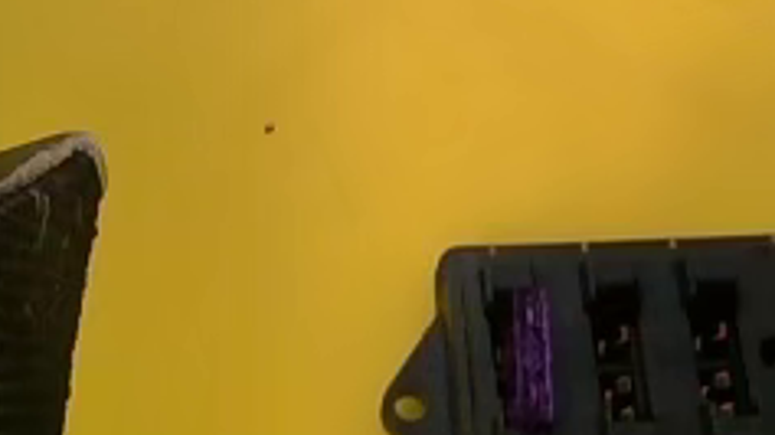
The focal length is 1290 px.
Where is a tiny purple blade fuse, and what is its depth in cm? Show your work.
Location: (528, 410)
Endpoints: (529, 289), (529, 433)
Apparent size = 433 − 289 = 144 px
True size ≈ 2.0 cm
Depth = focal length × true size ÷ apparent size = 1290 × 2.0 ÷ 144 = 17.9 cm
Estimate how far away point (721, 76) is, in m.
0.245
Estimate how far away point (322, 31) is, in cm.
24.5
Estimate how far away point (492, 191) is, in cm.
23.2
